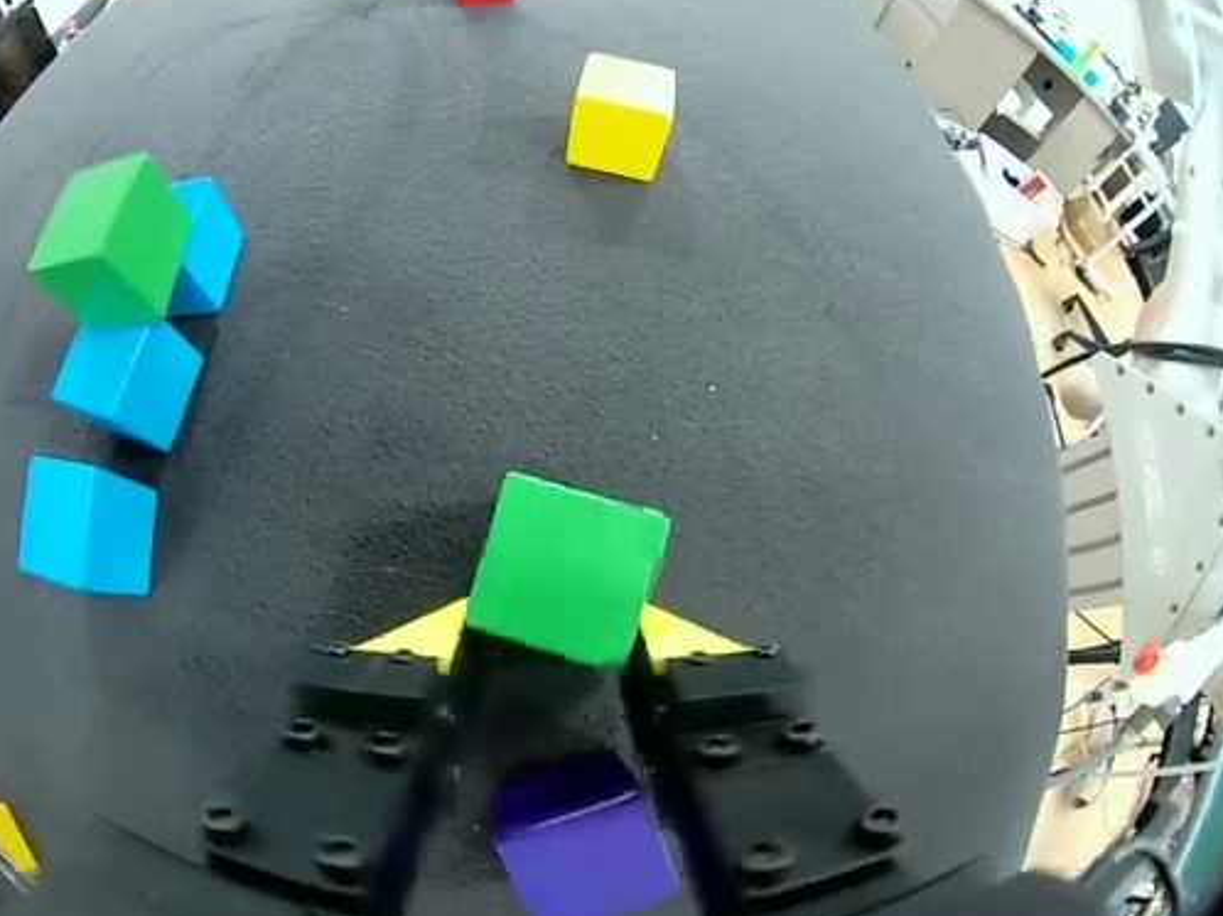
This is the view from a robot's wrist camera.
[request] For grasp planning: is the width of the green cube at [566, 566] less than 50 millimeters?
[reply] Yep
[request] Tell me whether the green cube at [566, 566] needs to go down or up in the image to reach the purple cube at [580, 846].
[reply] Down
